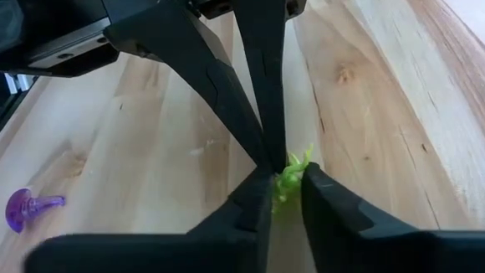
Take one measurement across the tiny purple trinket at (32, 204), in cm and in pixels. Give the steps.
Real size: about 1.6 cm
Edges: (22, 188), (38, 214)
Apparent size = sqrt((38 - 22)^2 + (214 - 188)^2) = 31 px
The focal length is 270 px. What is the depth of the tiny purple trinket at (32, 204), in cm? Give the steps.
Distance = focal length * real size / apparent size = 270 * 1.6 / 31 = 13.9 cm
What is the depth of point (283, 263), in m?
0.10
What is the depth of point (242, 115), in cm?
10.7
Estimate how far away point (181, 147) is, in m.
0.14
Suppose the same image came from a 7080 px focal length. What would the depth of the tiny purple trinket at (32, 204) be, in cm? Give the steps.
Distance = focal length * real size / apparent size = 7080 * 1.6 / 31 = 365.4 cm
